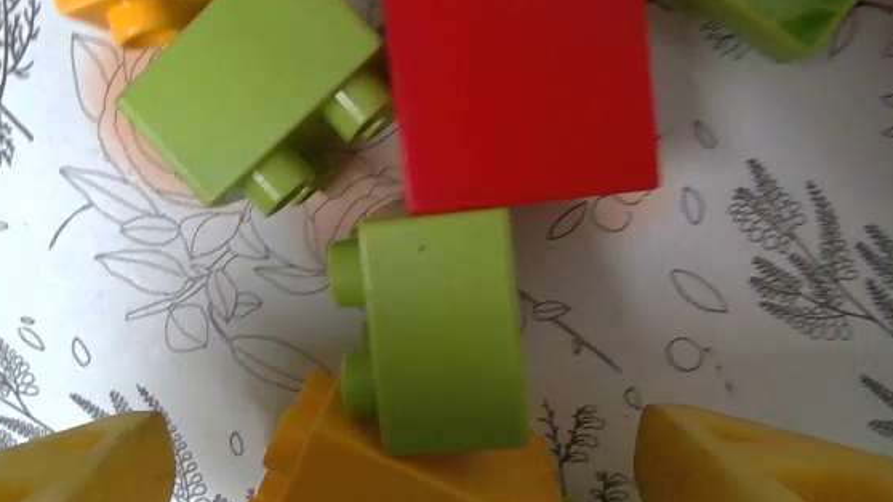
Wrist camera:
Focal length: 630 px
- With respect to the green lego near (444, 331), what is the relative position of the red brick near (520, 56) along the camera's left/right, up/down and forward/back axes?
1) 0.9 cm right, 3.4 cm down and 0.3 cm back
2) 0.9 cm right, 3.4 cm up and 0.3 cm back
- 2
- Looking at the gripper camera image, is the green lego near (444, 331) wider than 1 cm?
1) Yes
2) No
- 1
